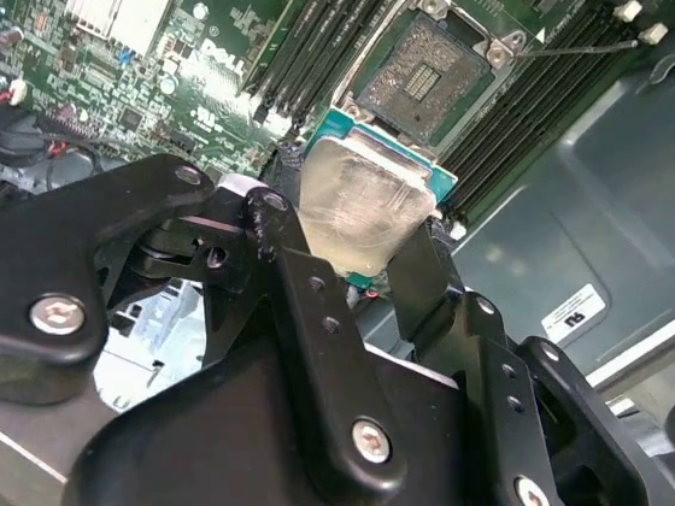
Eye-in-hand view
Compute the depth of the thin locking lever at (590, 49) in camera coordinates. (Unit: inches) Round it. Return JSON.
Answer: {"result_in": 10}
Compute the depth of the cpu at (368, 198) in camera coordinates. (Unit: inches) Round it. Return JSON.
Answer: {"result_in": 6}
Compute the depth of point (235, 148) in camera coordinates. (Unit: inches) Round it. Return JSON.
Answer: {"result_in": 12}
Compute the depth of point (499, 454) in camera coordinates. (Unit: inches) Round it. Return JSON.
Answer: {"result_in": 3}
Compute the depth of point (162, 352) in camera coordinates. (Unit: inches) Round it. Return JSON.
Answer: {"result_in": 11}
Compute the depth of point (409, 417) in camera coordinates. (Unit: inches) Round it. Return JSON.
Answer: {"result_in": 3}
